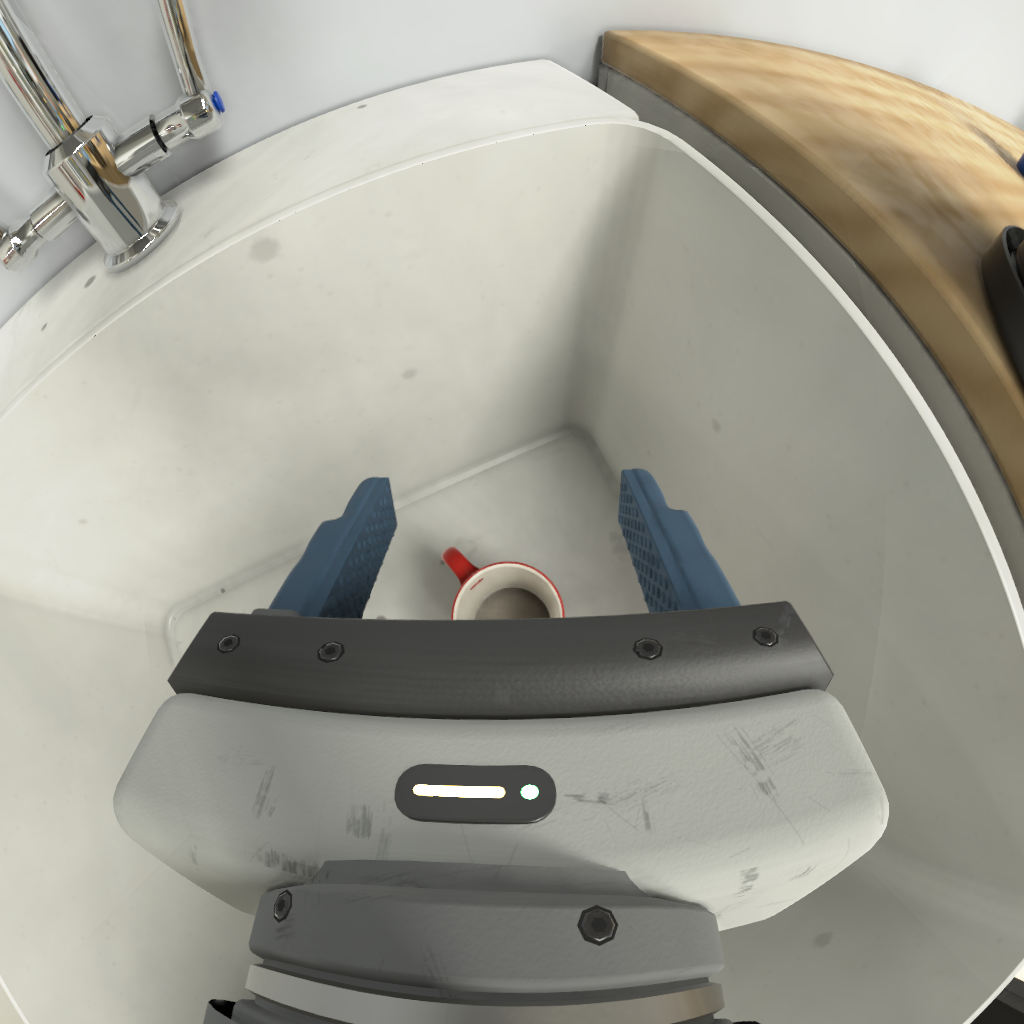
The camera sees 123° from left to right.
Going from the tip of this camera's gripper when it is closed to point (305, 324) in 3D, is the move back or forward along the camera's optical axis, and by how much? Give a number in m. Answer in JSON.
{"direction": "forward", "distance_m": 0.065}

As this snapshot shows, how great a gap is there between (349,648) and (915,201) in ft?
0.993

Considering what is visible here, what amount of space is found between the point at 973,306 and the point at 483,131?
241 mm

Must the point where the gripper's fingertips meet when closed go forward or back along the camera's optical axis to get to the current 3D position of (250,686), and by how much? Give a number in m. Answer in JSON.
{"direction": "back", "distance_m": 0.100}

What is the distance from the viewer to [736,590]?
1.023 ft

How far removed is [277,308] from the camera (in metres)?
0.211

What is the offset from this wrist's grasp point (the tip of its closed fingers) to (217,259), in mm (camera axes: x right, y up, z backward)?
(-133, 111, -4)

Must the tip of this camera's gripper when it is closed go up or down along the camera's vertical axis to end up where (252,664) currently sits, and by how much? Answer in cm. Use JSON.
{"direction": "down", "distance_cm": 3.0}

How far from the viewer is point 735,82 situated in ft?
0.571

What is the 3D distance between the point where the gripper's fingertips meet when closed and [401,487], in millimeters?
290

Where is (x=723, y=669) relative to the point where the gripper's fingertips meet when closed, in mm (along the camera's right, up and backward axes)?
(34, -29, 100)

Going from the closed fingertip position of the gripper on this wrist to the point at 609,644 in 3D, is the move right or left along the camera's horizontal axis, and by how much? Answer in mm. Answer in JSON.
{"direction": "right", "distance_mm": 17}

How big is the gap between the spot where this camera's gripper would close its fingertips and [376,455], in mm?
238

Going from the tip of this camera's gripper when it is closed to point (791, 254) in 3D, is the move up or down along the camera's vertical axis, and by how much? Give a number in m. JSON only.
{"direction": "up", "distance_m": 0.102}

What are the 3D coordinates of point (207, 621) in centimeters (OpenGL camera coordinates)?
(-5.8, -2.1, -7.6)

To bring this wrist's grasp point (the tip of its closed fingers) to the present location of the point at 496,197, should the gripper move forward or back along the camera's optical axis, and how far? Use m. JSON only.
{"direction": "forward", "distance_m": 0.045}

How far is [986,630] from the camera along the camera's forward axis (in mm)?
117

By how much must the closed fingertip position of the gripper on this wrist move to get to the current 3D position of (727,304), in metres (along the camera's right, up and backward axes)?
(0.111, 0.100, -0.044)

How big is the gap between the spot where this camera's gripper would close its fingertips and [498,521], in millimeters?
281

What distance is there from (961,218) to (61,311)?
1.687 feet
